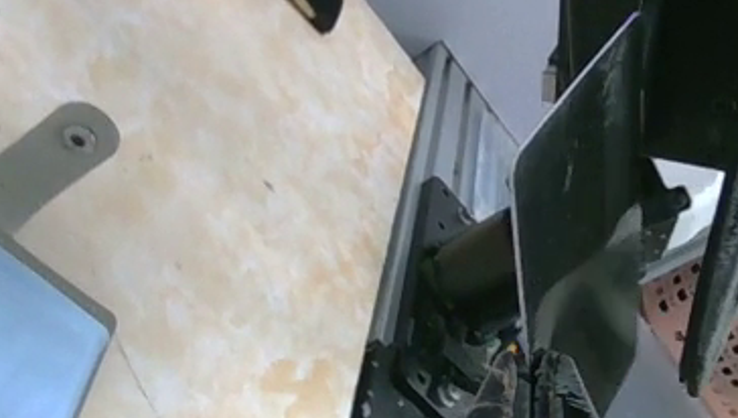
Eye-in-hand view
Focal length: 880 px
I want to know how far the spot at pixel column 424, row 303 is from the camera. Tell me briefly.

Estimated at 498 mm.

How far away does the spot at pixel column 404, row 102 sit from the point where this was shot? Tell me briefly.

It's 655 mm away.

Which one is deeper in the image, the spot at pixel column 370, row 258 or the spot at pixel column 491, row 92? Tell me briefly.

Looks like the spot at pixel column 491, row 92.

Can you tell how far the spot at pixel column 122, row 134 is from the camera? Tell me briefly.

That's 383 mm.

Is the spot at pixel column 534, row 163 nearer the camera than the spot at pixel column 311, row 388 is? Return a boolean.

True

